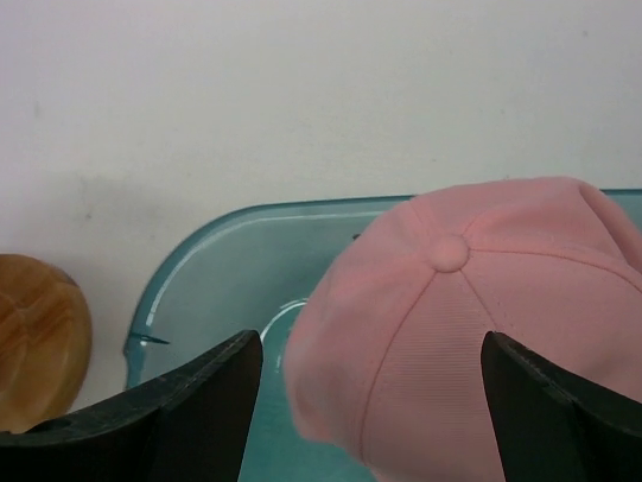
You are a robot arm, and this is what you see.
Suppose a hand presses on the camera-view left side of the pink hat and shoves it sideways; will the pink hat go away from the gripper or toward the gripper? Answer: away from the gripper
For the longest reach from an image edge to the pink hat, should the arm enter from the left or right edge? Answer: left
